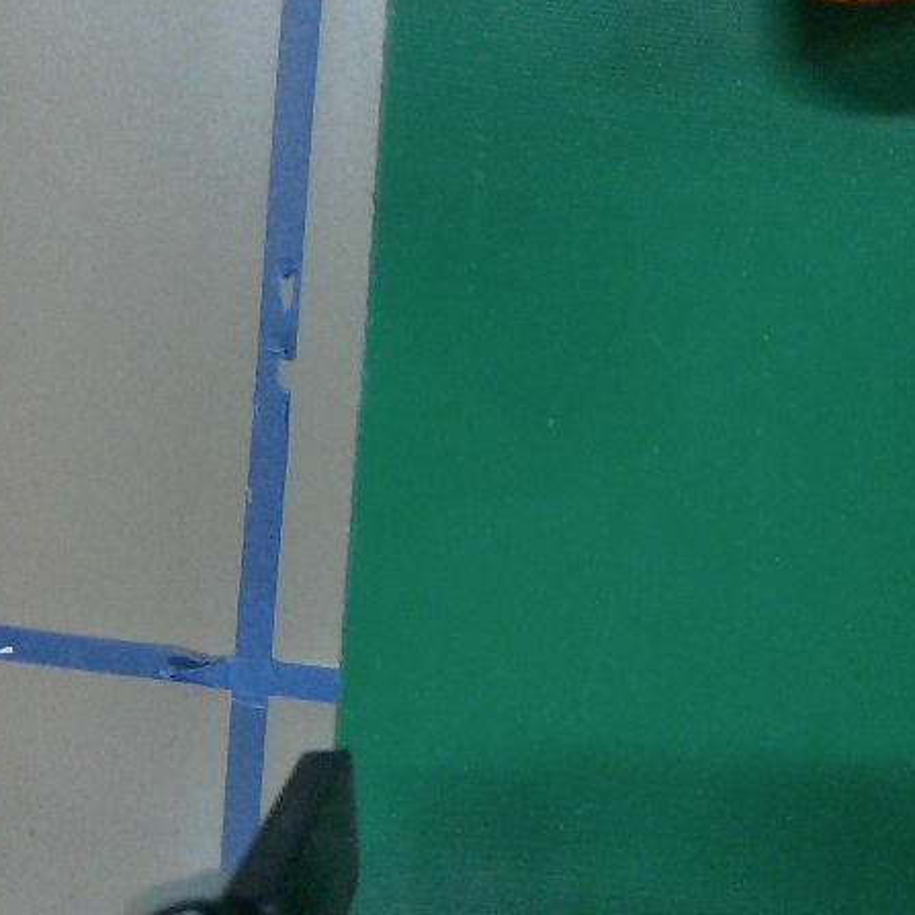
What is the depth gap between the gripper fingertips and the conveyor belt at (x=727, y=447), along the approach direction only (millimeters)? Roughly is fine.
25 mm
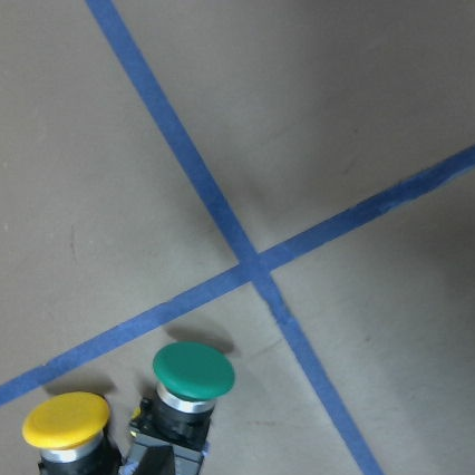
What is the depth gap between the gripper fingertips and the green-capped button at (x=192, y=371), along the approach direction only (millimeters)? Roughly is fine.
75 mm
